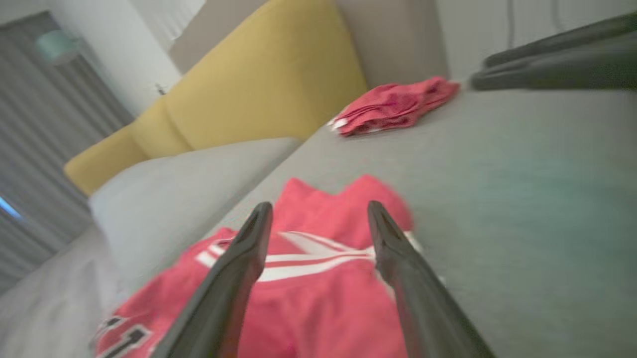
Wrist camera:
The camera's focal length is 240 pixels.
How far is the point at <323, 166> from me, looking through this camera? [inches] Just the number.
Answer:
14.3
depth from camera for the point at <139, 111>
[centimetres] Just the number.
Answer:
266.9
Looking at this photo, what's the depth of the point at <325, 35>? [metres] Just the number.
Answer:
0.687
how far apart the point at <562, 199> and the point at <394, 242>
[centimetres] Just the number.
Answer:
19.0
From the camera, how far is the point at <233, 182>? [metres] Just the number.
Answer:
0.596
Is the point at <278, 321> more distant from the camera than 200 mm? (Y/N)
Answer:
N
